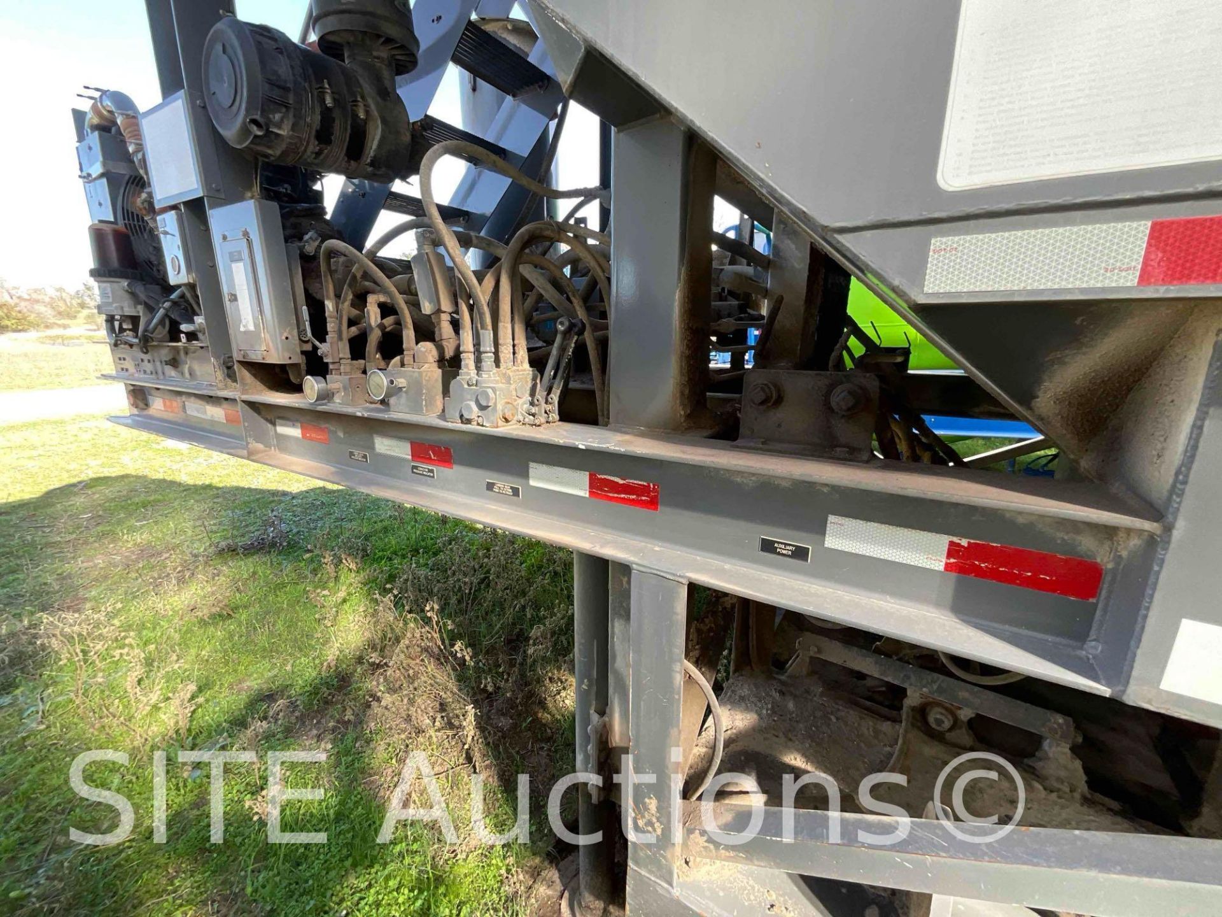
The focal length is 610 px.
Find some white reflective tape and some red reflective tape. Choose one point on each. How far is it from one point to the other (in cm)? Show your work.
White reflective tape: pixel (1038, 260), depth ≈ 45.1 cm
Red reflective tape: pixel (1025, 568), depth ≈ 54.8 cm
Gap in the image plane ≈ 25.4 cm
Depth gap = 54.8 - 45.1 = 9.7 cm
Distance = sqrt(gap in the image plane^2 + depth gap^2) = sqrt(25.4^2 + 9.7^2) = 27.2 cm
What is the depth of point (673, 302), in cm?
71.5
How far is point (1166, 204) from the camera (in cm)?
41.5
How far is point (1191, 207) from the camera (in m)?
0.41
